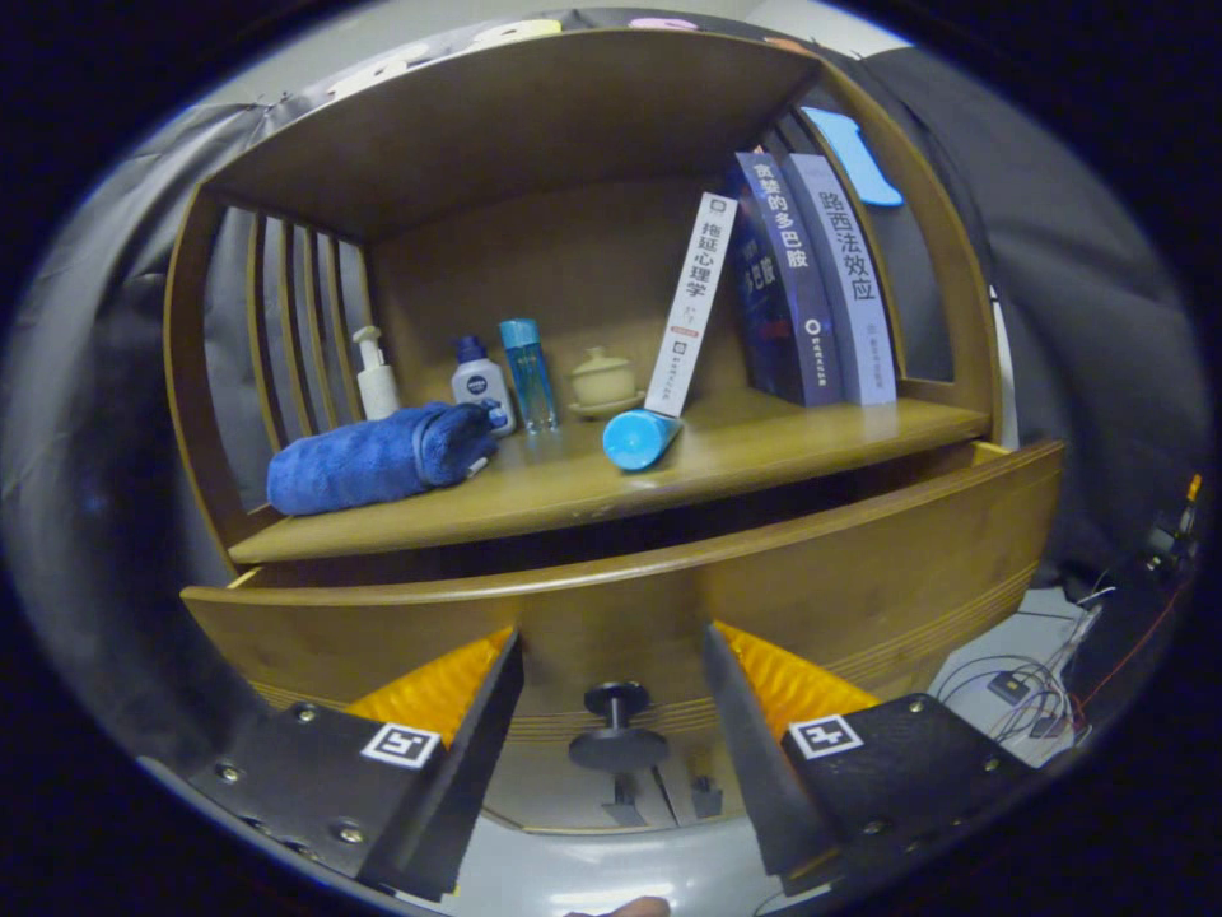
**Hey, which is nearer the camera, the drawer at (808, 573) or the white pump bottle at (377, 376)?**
the drawer

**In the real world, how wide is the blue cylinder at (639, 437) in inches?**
1.3 inches

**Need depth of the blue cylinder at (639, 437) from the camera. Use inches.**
8.2 inches

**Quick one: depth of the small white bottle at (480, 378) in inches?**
17.3 inches

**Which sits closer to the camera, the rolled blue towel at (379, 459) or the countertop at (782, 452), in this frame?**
the countertop

